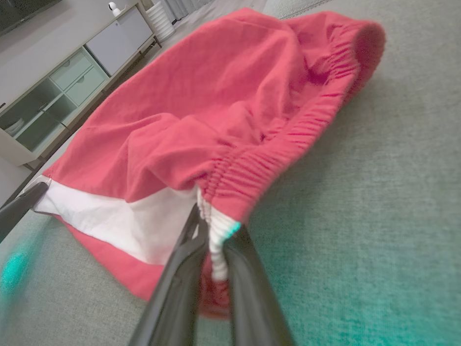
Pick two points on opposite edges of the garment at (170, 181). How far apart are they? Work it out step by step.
Actual size ≈ 19.1 cm
Endpoints: (114, 276), (270, 16)
Apparent size = √((270 − 114)² + (276 − 16)²) = 303 px
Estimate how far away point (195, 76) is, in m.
0.182
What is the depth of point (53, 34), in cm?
207.8
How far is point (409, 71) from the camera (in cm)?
12.7
